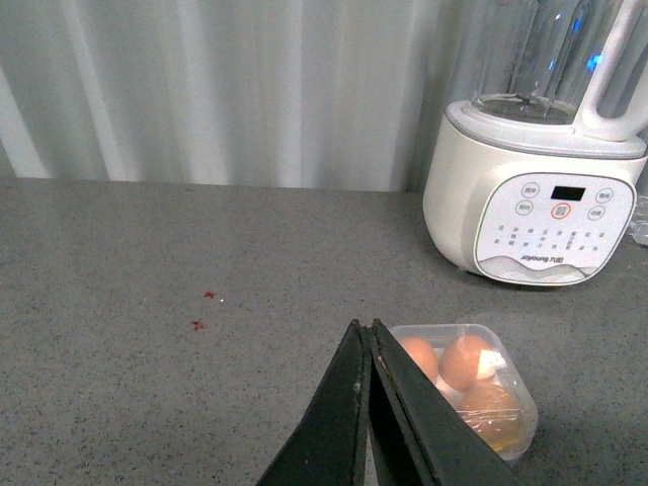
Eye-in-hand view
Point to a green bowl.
I can't see the green bowl here.
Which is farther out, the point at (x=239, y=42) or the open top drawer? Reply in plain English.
I can't tell, because I don't see any open top drawer.
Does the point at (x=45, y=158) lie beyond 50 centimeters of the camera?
yep
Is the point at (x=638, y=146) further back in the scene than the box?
yep
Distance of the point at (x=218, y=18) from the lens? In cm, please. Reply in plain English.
I'd say 55.0 centimeters.
